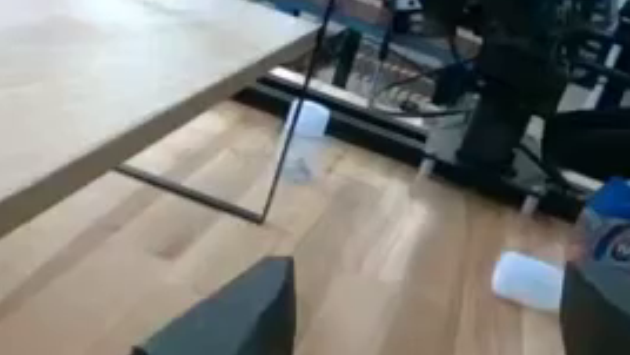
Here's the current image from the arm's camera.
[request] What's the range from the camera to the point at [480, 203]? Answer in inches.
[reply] 28.0 in
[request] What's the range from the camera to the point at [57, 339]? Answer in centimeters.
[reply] 37.5 cm
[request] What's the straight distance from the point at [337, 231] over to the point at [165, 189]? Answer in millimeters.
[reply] 128 mm
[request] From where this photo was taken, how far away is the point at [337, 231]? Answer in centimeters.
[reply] 57.1 cm
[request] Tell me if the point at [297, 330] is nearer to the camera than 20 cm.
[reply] No
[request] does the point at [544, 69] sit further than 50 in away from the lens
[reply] No
